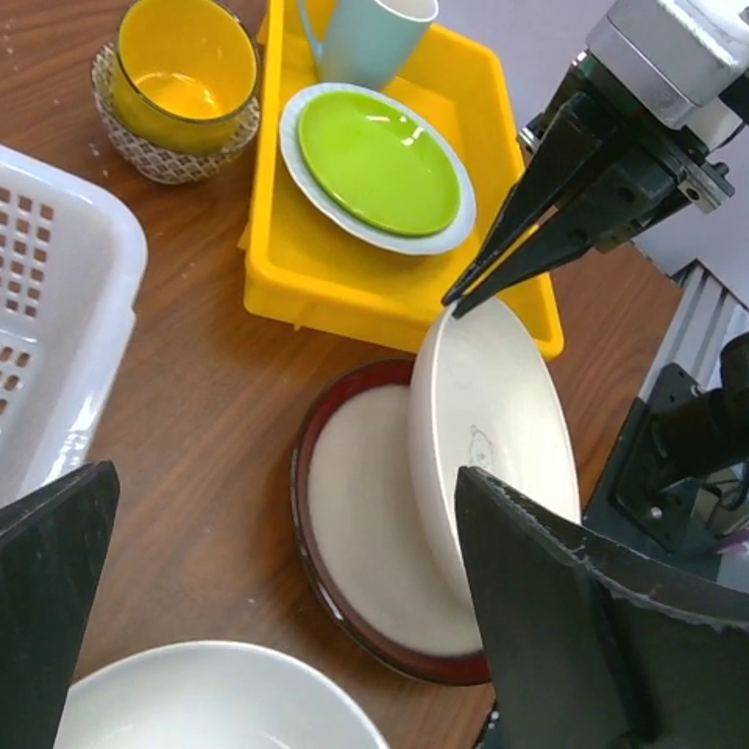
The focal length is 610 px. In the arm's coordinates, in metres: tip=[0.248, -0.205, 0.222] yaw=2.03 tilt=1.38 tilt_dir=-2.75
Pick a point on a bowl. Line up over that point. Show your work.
Bowl: pixel (211, 693)
Going straight down, the gripper lands at: (154, 614)
Offset right in the picture ≈ 0.021 m
Offset up in the picture ≈ -0.039 m
Picture right, in the arm's axes = (cos(yaw), sin(yaw)) = (cos(2.03), sin(2.03)) = (-0.443, 0.896)
Picture up, in the arm's axes = (-sin(yaw), cos(yaw)) = (-0.896, -0.443)
Move = offset right × picture right + offset up × picture up = 0.021 × (-0.443, 0.896) + (-0.039) × (-0.896, -0.443) = (0.026, 0.036) m
Goal = tip + move = (0.248, -0.205) + (0.026, 0.036) = (0.274, -0.169) m
Distance to move = √(0.026² + 0.036²) = 0.044 m
Lined up already (within 0.02 m)? 0.044 ≥ 0.02, so no
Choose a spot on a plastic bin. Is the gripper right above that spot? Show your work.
Plastic bin: pixel (21, 258)
Going straight down, the gripper lands at: (154, 614)
Offset right in the picture ≈ -0.100 m
Offset up in the picture ≈ 0.161 m
Picture right, in the arm's axes = (cos(yaw), sin(yaw)) = (cos(2.03), sin(2.03)) = (-0.443, 0.896)
Picture up, in the arm's axes = (-sin(yaw), cos(yaw)) = (-0.896, -0.443)
Move = offset right × picture right + offset up × picture up = -0.100 × (-0.443, 0.896) + 0.161 × (-0.896, -0.443) = (-0.100, -0.161) m
Goal = tip + move = (0.248, -0.205) + (-0.100, -0.161) = (0.148, -0.366) m
Distance to move = √((-0.100)² + (-0.161)²) = 0.190 m
Lined up (within 0.02 m)? 0.190 ≥ 0.02, so no
